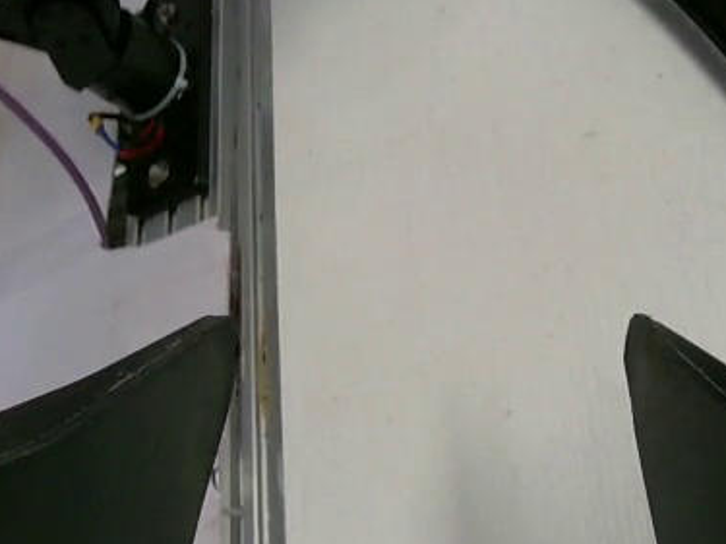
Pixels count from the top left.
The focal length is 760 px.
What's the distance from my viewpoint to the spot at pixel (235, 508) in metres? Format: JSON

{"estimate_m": 0.426}

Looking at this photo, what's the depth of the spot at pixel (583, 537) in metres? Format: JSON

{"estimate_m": 0.311}

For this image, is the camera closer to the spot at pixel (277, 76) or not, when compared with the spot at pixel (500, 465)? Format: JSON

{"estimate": false}

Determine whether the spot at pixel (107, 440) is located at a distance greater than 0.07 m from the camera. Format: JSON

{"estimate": true}

